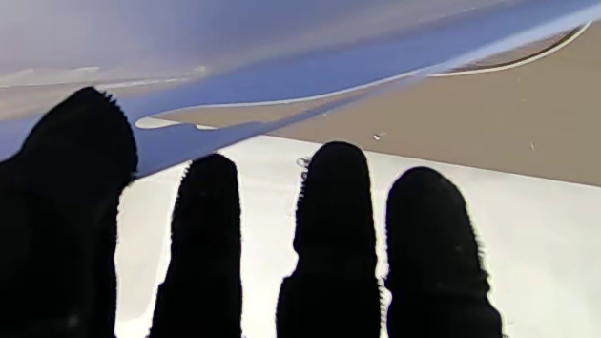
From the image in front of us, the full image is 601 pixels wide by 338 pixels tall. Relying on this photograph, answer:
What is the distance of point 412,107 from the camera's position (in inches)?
15.73

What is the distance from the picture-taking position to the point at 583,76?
342 millimetres

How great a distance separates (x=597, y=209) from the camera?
49.4cm

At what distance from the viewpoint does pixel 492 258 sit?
46.4 cm

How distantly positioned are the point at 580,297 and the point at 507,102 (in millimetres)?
179

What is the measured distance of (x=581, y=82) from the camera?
0.347 m

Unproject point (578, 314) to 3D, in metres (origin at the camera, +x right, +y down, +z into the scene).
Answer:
(0.204, 0.107, 0.455)

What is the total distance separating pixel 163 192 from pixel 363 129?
0.593 ft

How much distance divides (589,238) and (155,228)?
35.4 centimetres

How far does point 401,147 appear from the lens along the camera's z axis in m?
0.474

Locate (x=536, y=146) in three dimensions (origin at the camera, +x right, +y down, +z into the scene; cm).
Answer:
(17.3, -1.9, 43.9)

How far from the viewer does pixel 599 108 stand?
37.5 centimetres

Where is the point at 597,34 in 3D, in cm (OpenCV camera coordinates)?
(15.0, -7.1, 30.1)

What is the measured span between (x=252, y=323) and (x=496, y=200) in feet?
0.757

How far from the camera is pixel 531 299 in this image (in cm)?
45.6

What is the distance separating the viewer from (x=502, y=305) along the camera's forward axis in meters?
0.451
